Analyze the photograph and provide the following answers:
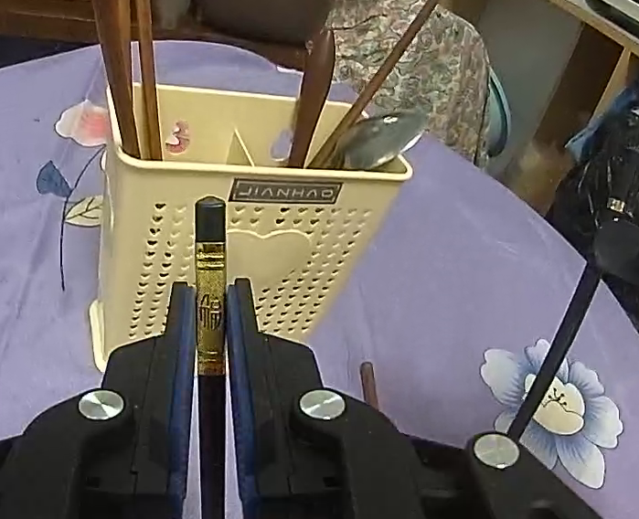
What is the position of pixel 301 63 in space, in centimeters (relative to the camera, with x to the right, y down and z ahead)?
(-2.3, -30.0, 82.9)

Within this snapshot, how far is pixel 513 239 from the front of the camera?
56.5cm

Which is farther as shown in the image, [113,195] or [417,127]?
[417,127]

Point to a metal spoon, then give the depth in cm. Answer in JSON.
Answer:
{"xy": [378, 138], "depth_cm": 29.0}

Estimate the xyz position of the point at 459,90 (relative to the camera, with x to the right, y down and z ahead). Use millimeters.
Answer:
(265, -299, 980)

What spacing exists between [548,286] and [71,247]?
43.1 centimetres

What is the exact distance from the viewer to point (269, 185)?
0.784 feet

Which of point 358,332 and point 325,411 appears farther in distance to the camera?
point 358,332

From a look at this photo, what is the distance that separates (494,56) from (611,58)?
386 millimetres

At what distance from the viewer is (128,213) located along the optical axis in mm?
225

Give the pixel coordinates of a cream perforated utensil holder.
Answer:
(257, 263)

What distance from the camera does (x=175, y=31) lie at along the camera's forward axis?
73.4cm

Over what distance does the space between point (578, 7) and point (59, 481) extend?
1.128 m

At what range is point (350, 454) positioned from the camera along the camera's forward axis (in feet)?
0.245

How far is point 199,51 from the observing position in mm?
630

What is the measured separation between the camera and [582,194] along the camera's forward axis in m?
0.880

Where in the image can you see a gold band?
(210, 263)

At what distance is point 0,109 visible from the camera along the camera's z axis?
17.57 inches

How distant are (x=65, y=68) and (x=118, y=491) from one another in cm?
56.0

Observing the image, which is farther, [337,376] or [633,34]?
[633,34]
